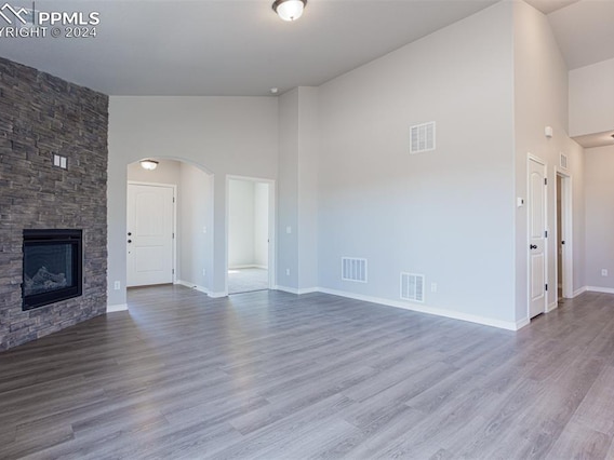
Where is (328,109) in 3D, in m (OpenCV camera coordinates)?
(0.38, -2.18, 6.28)

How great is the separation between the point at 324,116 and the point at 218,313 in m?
3.90

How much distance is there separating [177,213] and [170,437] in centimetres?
610

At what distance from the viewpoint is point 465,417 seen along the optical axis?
2.15 m

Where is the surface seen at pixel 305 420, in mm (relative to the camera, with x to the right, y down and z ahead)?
(-9, 1168, 2129)

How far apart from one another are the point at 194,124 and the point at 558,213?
6597 millimetres

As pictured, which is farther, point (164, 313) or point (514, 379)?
point (164, 313)

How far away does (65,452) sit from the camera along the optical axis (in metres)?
1.84

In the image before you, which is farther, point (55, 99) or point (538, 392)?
point (55, 99)

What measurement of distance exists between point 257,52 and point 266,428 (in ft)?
13.8

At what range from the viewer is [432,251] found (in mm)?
4691

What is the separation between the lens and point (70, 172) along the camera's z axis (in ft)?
14.4

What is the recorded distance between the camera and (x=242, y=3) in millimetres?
3362

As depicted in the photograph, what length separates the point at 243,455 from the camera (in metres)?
1.81

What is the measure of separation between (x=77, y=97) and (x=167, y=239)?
11.5 ft

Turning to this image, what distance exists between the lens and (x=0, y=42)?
329cm

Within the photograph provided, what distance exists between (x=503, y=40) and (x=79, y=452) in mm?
5266

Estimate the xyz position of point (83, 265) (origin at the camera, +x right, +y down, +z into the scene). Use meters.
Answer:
(-2.93, 0.46, 4.59)

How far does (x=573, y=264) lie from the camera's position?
5.98m

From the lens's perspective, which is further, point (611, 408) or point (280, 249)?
point (280, 249)

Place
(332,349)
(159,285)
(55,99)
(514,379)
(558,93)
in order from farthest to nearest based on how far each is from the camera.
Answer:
(159,285), (558,93), (55,99), (332,349), (514,379)

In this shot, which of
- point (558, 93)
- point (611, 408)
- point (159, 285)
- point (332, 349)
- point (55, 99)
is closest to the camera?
point (611, 408)

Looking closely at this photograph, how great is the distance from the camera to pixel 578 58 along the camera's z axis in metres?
5.44
